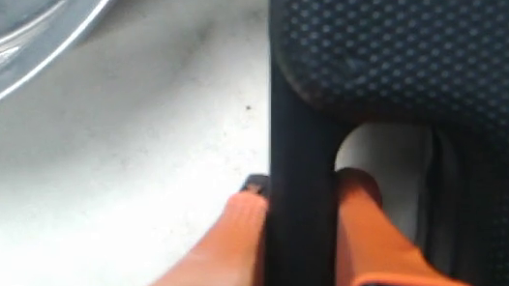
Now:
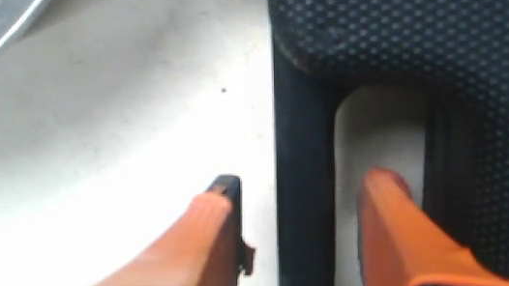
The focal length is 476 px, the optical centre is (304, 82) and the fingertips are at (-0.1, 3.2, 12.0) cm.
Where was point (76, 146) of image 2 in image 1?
[106, 158]
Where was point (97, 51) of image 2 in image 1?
[130, 68]
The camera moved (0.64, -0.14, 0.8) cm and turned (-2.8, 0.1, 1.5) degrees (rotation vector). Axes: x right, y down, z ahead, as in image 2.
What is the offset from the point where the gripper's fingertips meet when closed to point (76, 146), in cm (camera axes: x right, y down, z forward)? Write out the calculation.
Same point in image 1: (106, 158)
Lens distortion: small
Corrected for the turn = (106, 158) rotated by (2.8, -0.1, -1.5) degrees = (108, 139)
Shift in x = 108 − 76 = 32 px
Pixels from centre = 108 − 304 = -196 px
Depth = (focal length × move right − pixels from centre × move ahead) / shift = (476 × 0.64 − (-196) × 0.8) / 32 = (304.64 − (-156.8)) / 32 = 461.44 / 32 = 14.4 cm
Right of the camera = (x − centre x) × depth / focal length = (76 − 304) × 14.4 / 476 = -6.9 cm
Down from the camera = (y − centre y) × depth / focal length = (146 − 82) × 14.4 / 476 = 1.9 cm
Offset = (right, down, depth) − fingertips = (-6.9, 1.9, 14.4) − (-0.1, 3.2, 12.0) = (-6.8, -1.3, 2.4) cm
Between the fingers? no
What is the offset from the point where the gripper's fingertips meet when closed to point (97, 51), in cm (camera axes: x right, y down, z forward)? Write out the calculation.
Same point in image 1: (130, 68)
Lens distortion: small
Corrected for the turn = (130, 68) rotated by (2.8, -0.1, -1.5) degrees = (128, 49)
Shift in x = 128 − 97 = 31 px
Pixels from centre = 128 − 304 = -176 px
Depth = (focal length × move right − pixels from centre × move ahead) / shift = (476 × 0.64 − (-176) × 0.8) / 31 = (304.64 − (-140.8)) / 31 = 445.44 / 31 = 14.4 cm
Right of the camera = (x − centre x) × depth / focal length = (97 − 304) × 14.4 / 476 = -6.3 cm
Down from the camera = (y − centre y) × depth / focal length = (51 − 82) × 14.4 / 476 = -0.9 cm
Offset = (right, down, depth) − fingertips = (-6.3, -0.9, 14.4) − (-0.1, 3.2, 12.0) = (-6.2, -4.1, 2.4) cm
Between the fingers? no
